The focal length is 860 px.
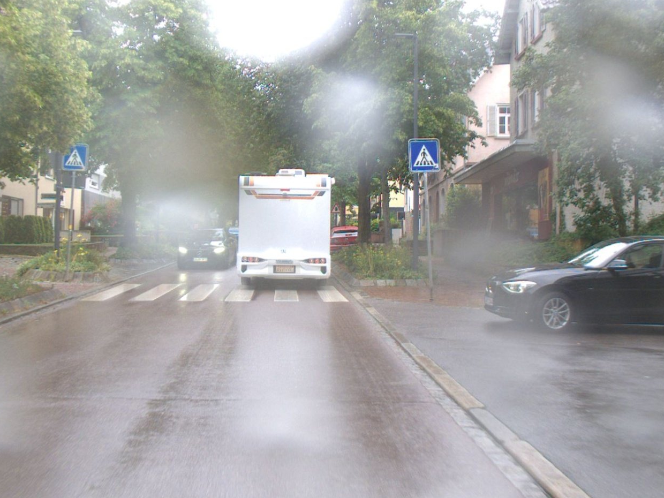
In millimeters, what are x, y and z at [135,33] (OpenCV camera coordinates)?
(-7313, -7663, 31671)

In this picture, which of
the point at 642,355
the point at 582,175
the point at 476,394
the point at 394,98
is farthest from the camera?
the point at 394,98

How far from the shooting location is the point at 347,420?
691 cm

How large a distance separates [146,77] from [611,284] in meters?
22.4

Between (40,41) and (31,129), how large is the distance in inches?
62.8

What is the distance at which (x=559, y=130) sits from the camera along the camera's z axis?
23645 mm

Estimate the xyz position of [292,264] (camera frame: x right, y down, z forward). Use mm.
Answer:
(-930, 351, 20232)

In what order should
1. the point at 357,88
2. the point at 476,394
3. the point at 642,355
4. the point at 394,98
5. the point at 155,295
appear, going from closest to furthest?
the point at 476,394 < the point at 642,355 < the point at 155,295 < the point at 394,98 < the point at 357,88

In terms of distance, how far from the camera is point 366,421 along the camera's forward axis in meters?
6.81

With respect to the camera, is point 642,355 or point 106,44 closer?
point 642,355

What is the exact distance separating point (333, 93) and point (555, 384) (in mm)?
18358

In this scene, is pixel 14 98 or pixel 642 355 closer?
pixel 642 355

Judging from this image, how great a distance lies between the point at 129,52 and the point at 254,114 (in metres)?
6.44

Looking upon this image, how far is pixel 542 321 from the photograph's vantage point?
13.0 meters

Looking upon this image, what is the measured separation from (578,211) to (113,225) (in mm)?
36047

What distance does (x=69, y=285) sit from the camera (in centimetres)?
2123

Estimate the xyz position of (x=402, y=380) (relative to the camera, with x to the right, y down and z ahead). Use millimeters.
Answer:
(698, 1238, 8656)

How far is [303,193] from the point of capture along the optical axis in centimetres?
2029

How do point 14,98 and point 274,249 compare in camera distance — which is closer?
point 14,98

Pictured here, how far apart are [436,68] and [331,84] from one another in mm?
3146

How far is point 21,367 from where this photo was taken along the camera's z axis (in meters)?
9.20

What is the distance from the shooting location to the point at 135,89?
103 feet

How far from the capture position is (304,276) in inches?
796
